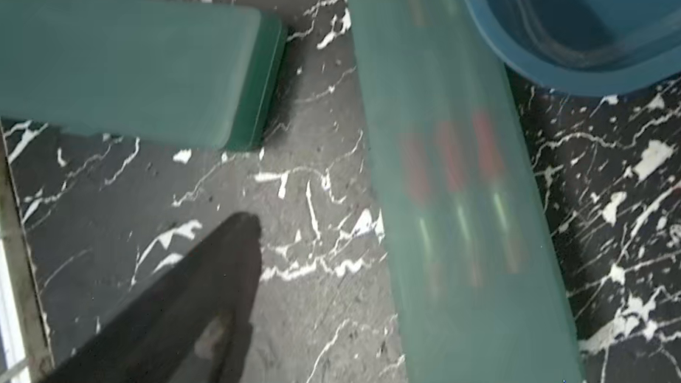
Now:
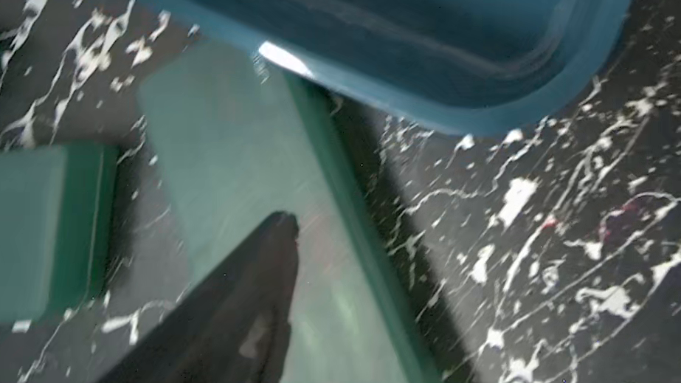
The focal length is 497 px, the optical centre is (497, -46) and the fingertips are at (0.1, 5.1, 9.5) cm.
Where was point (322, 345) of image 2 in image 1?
[473, 234]
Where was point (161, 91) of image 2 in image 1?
out of view
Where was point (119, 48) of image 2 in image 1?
out of view
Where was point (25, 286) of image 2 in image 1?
[207, 121]
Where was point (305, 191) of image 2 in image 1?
[476, 99]
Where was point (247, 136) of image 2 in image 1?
[431, 37]
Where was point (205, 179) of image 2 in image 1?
[391, 64]
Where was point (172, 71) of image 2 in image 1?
out of view
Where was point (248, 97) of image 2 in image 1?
[434, 3]
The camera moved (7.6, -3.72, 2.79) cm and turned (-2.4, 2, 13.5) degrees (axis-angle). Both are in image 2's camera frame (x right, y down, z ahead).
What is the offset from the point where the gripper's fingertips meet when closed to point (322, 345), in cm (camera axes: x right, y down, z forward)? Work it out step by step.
Match in image 1: (473, 234)
Lens distortion: small
Corrected for the turn = (473, 234) rotated by (2.4, -2, -13.5) degrees = (519, 207)
Disparity in x = 519 − 322 = 197 px
Pixels from centre = 519 − 497 = 22 px
Depth = (focal length × move right − pixels from centre × move ahead) ÷ disparity = (497 × 7.6 − 22 × 2.79) ÷ 197 = (3777.2 − 61.38) ÷ 197 = 3715.82 ÷ 197 = 18.9 cm
Right of the camera ≈ -6.7 cm
Down from the camera ≈ 13.9 cm
Offset = (right, down, depth) − fingertips = (-6.7, 13.9, 18.9) − (0.1, 5.1, 9.5) = (-6.8, 8.8, 9.4) cm
Between the fingers? no
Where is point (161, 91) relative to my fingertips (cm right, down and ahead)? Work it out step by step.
Match in image 1: out of view, so can't triangulate
Estimated depth ≈ 23.4 cm
Right of the camera ≈ -15.8 cm
Down from the camera ≈ 6.0 cm
Offset = (right, down, depth) − fingertips = (-15.8, 6.0, 23.4) − (0.1, 5.1, 9.5) = (-15.9, 0.9, 13.9) cm
Between the fingers? no
